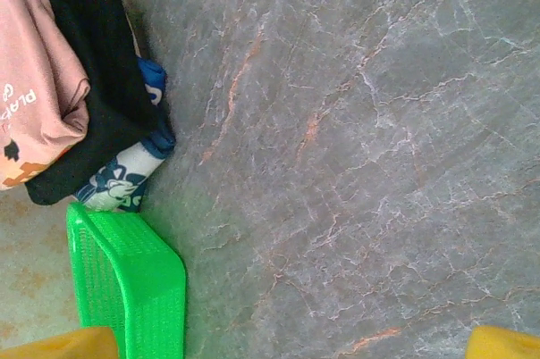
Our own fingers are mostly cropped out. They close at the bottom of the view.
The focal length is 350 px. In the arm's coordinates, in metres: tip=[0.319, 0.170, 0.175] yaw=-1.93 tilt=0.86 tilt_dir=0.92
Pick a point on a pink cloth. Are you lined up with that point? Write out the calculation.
Pink cloth: at (45, 85)
Going straight down, the gripper lands at: (499, 229)
Gap right in the picture ≈ -0.403 m
Gap up in the picture ≈ 0.102 m
Picture right, in the arm's axes = (cos(yaw), sin(yaw)) = (cos(-1.93), sin(-1.93)) = (-0.352, -0.936)
Picture up, in the arm's axes = (-sin(yaw), cos(yaw)) = (0.936, -0.352)
Move = gap right * picture right + gap up * picture up = -0.403 * (-0.352, -0.936) + 0.102 * (0.936, -0.352) = (0.237, 0.341) m
New position = tip + move = (0.319, 0.170) + (0.237, 0.341) = (0.556, 0.511) m
Distance to move = sqrt(0.237^2 + 0.341^2) = 0.415 m
Lined up (within 0.02 m)? 0.415 >= 0.02, so no
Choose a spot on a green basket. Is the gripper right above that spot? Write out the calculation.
Green basket: at (128, 272)
Going straight down, the gripper lands at: (499, 229)
Gap right in the picture ≈ -0.358 m
Gap up in the picture ≈ -0.112 m
Picture right, in the arm's axes = (cos(yaw), sin(yaw)) = (cos(-1.93), sin(-1.93)) = (-0.352, -0.936)
Picture up, in the arm's axes = (-sin(yaw), cos(yaw)) = (0.936, -0.352)
Move = gap right * picture right + gap up * picture up = -0.358 * (-0.352, -0.936) + (-0.112) * (0.936, -0.352) = (0.021, 0.375) m
New position = tip + move = (0.319, 0.170) + (0.021, 0.375) = (0.340, 0.545) m
Distance to move = sqrt(0.021^2 + 0.375^2) = 0.376 m
Lined up (within 0.02 m)? 0.376 >= 0.02, so no
